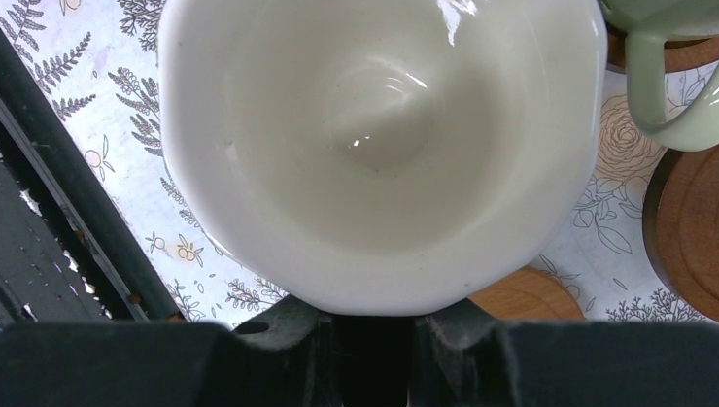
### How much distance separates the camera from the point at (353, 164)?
~9.1 cm.

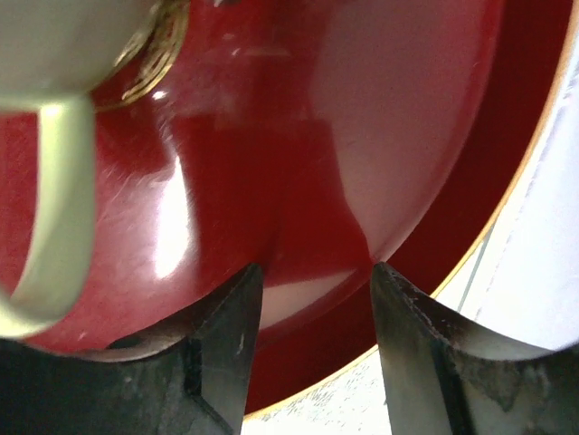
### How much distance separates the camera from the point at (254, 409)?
~14.3 cm.

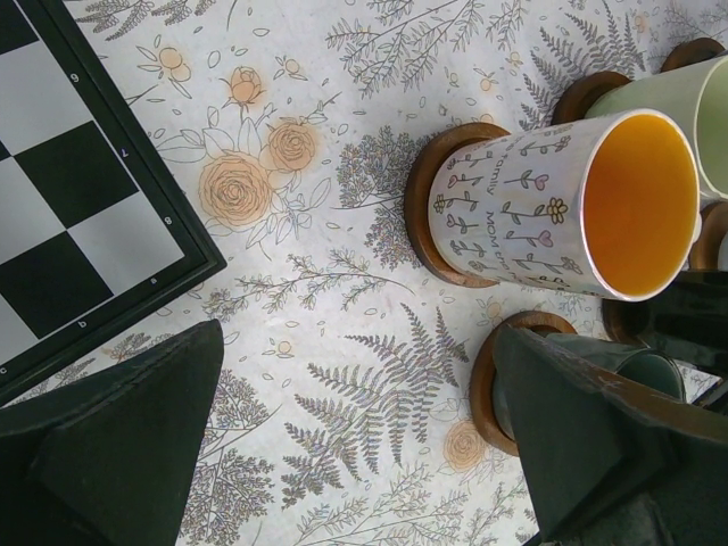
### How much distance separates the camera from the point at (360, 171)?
~29.6 cm.

